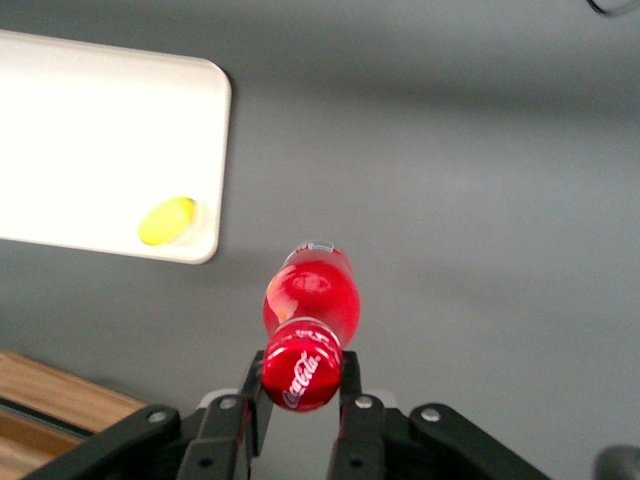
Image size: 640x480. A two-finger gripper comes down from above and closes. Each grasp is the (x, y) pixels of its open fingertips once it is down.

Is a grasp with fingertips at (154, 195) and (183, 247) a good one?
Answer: Yes

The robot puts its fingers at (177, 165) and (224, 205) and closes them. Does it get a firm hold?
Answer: No

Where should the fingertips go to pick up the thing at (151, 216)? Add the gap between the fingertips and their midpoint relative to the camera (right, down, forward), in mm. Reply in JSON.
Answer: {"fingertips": [[156, 200], [187, 239]], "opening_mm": 65, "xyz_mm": [-205, -27, 516]}

